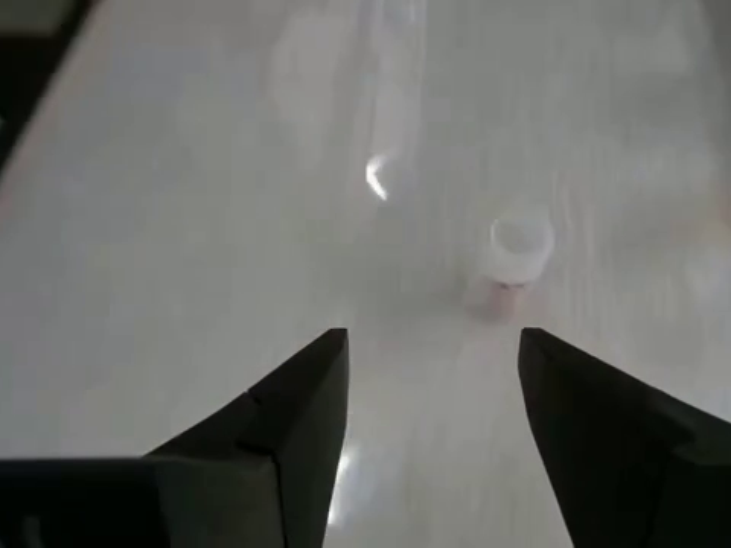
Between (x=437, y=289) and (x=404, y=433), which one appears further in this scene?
(x=437, y=289)

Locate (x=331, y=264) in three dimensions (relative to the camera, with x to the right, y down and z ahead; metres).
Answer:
(-0.018, -0.006, 0.276)

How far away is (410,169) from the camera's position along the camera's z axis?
0.301m

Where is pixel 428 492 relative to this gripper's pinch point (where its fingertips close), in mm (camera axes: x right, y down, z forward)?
(10, 79, 111)

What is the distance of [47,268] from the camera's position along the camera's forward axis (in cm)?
28.8

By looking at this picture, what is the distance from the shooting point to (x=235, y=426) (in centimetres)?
6.7

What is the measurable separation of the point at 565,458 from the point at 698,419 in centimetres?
2.7

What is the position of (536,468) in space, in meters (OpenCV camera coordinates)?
(0.078, 0.088, 0.220)

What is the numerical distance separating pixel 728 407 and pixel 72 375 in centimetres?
32.2

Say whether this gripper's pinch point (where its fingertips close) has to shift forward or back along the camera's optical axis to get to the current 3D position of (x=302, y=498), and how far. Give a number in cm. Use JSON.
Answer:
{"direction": "back", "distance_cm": 3.6}

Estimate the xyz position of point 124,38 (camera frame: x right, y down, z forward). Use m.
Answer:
(-0.176, -0.172, 0.371)

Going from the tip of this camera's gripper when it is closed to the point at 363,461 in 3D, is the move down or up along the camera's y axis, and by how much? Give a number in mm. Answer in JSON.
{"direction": "down", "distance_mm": 68}

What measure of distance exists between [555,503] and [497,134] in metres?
0.212

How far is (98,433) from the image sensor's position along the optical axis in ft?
0.802

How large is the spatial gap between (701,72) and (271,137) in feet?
0.962

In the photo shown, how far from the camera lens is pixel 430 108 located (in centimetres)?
32.2

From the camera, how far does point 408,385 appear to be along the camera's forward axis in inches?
9.55

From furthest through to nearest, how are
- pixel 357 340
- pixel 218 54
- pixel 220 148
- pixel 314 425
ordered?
pixel 218 54, pixel 220 148, pixel 357 340, pixel 314 425

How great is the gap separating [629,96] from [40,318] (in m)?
0.378

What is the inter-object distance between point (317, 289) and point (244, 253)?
0.048m

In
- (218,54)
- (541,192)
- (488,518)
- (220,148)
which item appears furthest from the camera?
(218,54)

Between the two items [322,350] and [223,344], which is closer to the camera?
[322,350]

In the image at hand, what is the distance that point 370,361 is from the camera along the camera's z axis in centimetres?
25.0

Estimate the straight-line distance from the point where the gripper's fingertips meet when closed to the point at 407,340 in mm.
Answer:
146

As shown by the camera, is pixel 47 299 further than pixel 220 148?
No

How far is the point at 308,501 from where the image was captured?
75 millimetres

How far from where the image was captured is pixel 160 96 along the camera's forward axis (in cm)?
34.3
